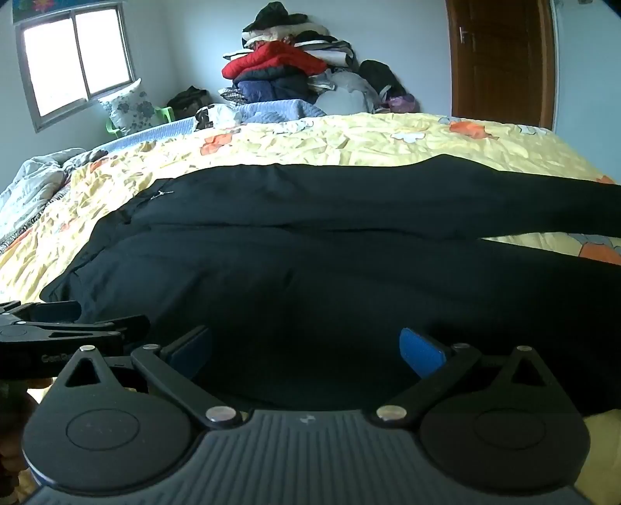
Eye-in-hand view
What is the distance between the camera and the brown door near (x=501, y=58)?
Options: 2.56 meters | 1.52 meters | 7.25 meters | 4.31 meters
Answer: 1.52 meters
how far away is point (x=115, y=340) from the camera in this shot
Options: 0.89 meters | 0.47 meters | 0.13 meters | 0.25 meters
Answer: 0.13 meters
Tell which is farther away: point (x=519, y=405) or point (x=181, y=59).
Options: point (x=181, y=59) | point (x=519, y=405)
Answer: point (x=181, y=59)
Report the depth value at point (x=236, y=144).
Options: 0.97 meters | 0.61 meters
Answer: 0.61 meters
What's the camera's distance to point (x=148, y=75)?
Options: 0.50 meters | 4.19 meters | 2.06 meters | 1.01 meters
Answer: 2.06 meters
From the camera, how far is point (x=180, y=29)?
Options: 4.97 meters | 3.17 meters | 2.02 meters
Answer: 2.02 meters
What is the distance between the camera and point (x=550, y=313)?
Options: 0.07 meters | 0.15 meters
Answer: 0.15 meters
